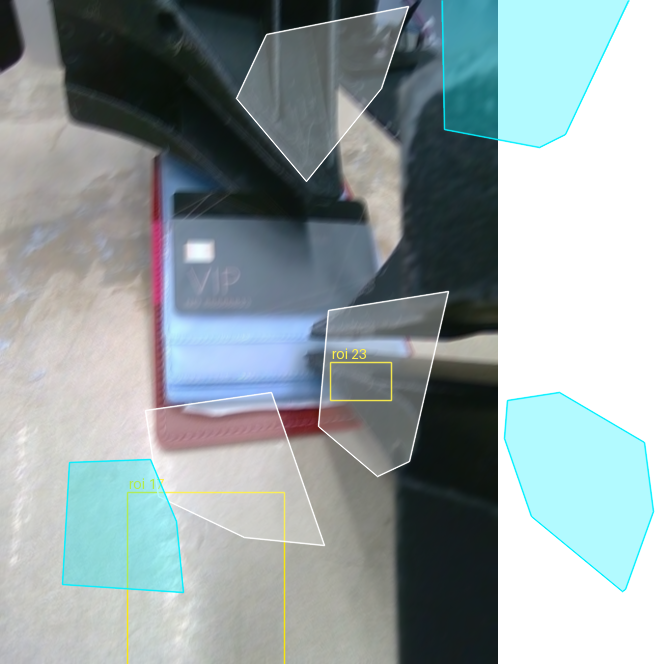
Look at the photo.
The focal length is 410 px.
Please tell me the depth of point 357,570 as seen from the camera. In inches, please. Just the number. 4.6
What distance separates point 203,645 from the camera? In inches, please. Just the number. 4.1
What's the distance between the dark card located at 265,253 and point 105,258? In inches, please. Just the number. 3.3
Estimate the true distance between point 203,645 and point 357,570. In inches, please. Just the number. 1.8
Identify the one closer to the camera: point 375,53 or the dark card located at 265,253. dark card located at 265,253
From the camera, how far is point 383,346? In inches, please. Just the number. 6.3
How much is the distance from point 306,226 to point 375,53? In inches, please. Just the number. 12.1
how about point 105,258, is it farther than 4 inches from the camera yep
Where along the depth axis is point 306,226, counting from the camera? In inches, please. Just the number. 6.7
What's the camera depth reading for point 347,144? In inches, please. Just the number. 11.2
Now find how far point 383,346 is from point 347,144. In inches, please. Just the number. 7.3
